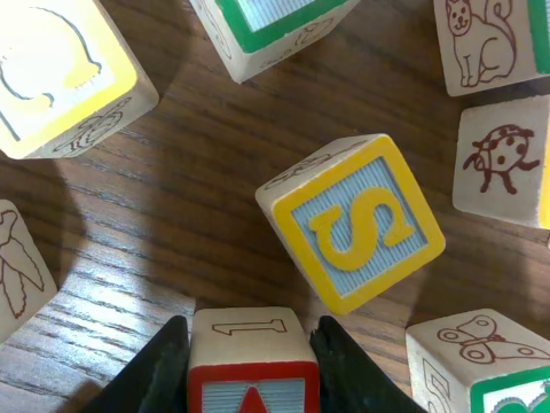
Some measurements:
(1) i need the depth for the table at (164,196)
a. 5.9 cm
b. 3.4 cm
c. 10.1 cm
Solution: c. 10.1 cm
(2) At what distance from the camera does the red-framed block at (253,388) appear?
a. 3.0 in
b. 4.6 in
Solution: a. 3.0 in
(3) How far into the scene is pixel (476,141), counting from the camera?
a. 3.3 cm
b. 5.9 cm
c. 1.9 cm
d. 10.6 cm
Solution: d. 10.6 cm
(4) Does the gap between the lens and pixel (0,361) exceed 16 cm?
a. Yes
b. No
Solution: b. No
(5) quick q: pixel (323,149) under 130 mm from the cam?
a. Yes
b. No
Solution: a. Yes
